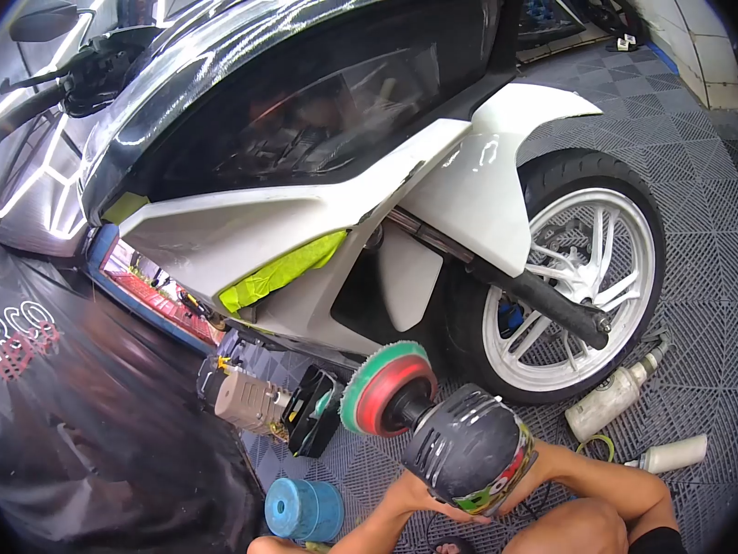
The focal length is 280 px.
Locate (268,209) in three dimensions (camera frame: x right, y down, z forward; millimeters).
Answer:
(-57, -38, 151)

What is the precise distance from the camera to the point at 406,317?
374 mm

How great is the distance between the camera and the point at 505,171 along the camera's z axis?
0.244 metres

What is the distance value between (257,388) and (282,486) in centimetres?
53.1

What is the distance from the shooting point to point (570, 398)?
48.4 centimetres

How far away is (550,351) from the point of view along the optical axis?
0.581 metres

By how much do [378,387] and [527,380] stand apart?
0.396 metres

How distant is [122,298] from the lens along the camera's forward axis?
2168 millimetres

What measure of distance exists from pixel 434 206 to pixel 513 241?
89 millimetres

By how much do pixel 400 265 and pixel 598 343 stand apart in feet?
1.100

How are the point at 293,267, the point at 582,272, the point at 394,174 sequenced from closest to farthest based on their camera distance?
the point at 394,174 → the point at 293,267 → the point at 582,272

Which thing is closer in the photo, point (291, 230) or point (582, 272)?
point (291, 230)

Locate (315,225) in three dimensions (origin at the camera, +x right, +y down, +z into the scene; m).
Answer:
(-0.029, -0.028, 0.151)

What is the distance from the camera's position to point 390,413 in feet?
0.606

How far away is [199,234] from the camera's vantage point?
0.169m

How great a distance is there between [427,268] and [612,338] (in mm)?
451

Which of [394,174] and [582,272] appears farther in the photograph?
[582,272]

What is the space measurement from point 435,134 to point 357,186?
5.5 cm

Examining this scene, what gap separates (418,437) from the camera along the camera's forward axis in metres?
0.144

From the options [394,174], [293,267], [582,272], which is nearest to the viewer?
[394,174]

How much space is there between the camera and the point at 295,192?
13.9 centimetres

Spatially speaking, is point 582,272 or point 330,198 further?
point 582,272

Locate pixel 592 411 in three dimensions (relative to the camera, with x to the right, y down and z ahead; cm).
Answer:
(41.8, 25.3, 35.9)
